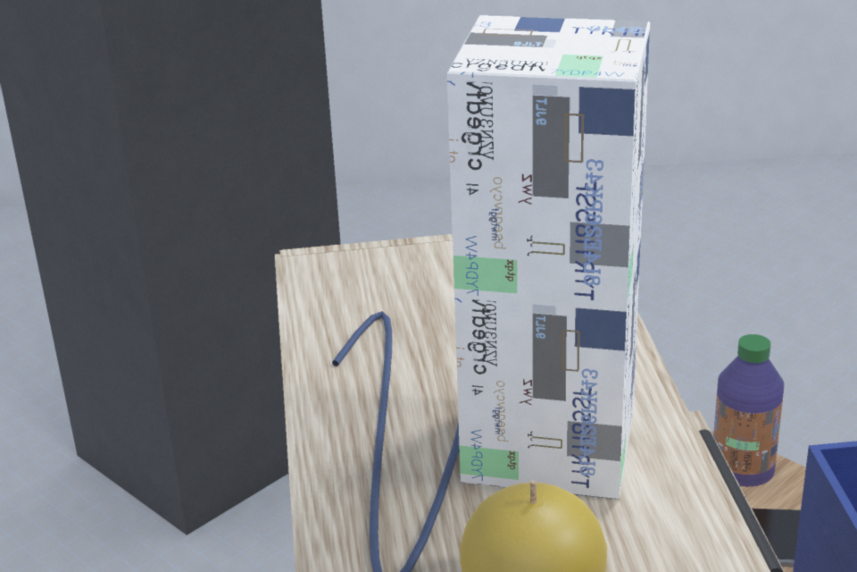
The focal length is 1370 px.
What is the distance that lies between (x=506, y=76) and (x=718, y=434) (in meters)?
0.85

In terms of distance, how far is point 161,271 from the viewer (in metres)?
2.42

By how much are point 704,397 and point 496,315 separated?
2.50 m

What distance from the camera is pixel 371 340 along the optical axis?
2.568 feet

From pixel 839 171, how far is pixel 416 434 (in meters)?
3.52

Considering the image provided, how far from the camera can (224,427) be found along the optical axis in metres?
2.66

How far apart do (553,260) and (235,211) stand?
1951 mm

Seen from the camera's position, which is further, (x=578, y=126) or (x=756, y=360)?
(x=756, y=360)

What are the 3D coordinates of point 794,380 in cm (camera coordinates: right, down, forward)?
(82.1, 21.1, 307.4)

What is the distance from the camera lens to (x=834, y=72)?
396.0 centimetres

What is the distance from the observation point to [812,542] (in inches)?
40.92

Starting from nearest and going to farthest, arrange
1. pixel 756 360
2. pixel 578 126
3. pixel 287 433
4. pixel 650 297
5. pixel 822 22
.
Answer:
pixel 578 126, pixel 287 433, pixel 756 360, pixel 650 297, pixel 822 22

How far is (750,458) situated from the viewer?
4.330ft

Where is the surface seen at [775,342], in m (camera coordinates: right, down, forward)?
(0.812, 0.133, 3.211)

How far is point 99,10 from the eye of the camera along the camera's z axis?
2.16 m

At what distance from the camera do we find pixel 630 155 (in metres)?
0.56

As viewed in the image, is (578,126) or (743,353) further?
(743,353)
